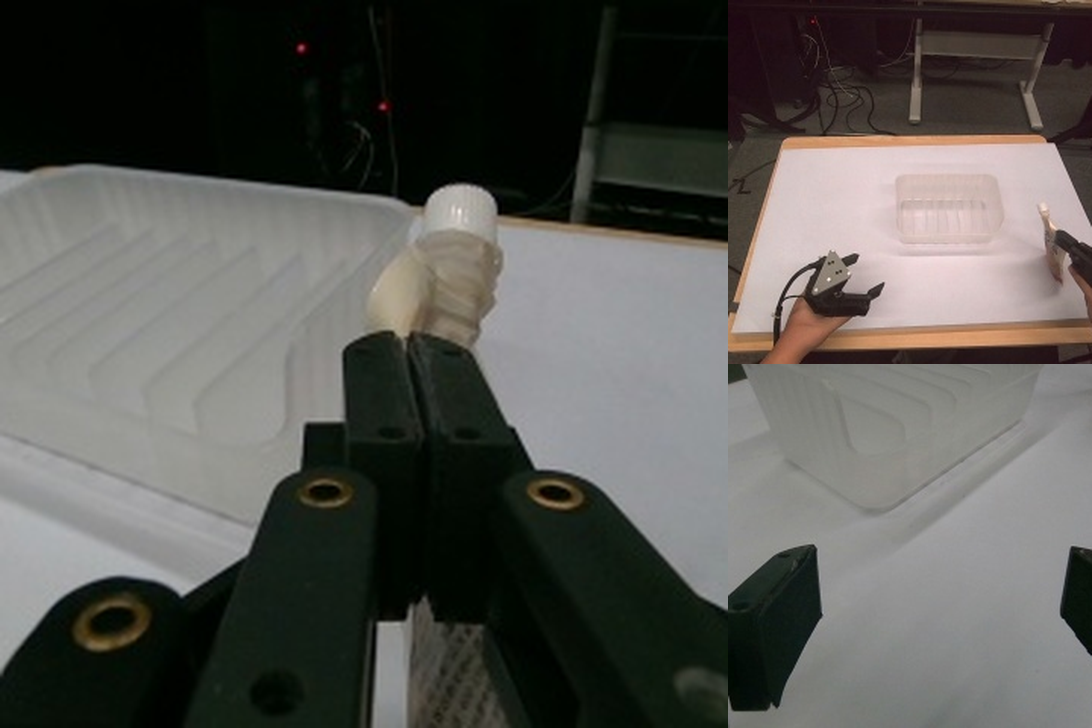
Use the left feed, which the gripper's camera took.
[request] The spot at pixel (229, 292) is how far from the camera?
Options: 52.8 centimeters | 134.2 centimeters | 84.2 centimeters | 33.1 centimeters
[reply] 33.1 centimeters
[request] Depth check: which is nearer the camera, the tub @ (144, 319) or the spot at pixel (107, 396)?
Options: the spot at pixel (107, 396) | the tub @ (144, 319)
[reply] the spot at pixel (107, 396)
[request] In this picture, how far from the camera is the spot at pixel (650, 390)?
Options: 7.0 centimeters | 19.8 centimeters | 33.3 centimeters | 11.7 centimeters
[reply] 33.3 centimeters
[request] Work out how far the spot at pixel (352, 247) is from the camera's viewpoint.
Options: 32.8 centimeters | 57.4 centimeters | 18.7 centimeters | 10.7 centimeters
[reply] 32.8 centimeters
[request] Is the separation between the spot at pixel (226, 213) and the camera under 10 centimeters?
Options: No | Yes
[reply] No
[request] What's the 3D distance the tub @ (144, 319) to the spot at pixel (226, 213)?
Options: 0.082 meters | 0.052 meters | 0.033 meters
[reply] 0.082 meters
